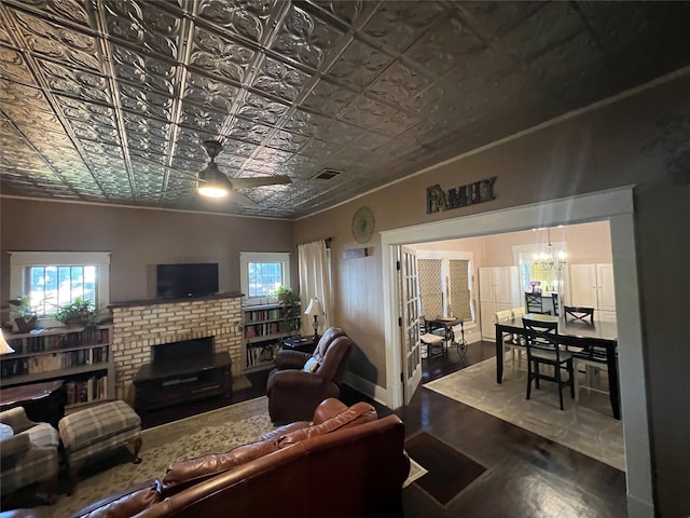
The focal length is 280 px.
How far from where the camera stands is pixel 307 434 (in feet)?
5.12

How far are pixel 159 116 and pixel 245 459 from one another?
7.11 ft

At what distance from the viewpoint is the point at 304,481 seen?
1381 millimetres

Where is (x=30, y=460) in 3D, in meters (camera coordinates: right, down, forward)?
(-2.31, 1.48, 2.04)

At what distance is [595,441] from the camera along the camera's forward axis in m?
2.69

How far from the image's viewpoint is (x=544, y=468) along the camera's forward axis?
238 centimetres

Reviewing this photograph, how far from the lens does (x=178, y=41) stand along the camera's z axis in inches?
49.6

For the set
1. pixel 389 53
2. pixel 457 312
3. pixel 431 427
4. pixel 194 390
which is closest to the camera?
pixel 389 53

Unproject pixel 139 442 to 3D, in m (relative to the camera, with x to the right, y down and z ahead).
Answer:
(-1.93, 1.72, 2.61)

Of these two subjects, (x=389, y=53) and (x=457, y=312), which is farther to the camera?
(x=457, y=312)

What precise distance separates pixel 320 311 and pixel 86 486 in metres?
3.11

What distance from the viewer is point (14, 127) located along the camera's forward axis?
200cm

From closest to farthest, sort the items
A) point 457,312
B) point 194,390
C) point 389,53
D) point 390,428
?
point 389,53
point 390,428
point 194,390
point 457,312

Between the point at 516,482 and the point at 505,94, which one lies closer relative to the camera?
the point at 505,94

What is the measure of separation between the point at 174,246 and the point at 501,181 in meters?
4.73

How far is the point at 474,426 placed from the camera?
304cm

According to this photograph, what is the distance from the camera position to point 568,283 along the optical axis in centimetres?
566

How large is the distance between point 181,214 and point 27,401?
2.94 meters

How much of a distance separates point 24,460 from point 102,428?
48cm

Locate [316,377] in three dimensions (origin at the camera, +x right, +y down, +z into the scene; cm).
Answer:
(-32, 130, 308)

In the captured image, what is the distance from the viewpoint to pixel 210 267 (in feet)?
15.6

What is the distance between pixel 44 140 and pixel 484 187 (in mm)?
3675

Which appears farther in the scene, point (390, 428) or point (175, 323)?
point (175, 323)
